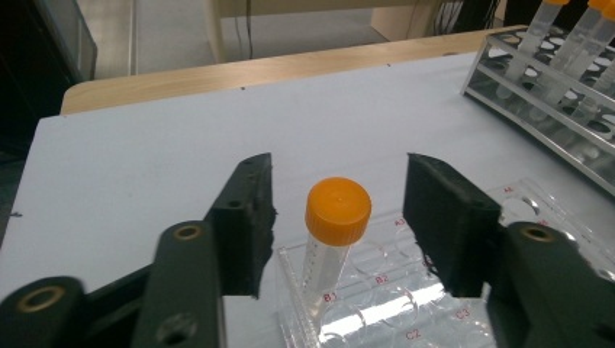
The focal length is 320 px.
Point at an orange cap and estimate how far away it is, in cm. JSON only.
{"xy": [338, 209], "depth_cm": 9.8}
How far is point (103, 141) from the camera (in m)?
0.289
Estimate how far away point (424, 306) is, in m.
0.131
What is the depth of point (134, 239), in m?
0.221
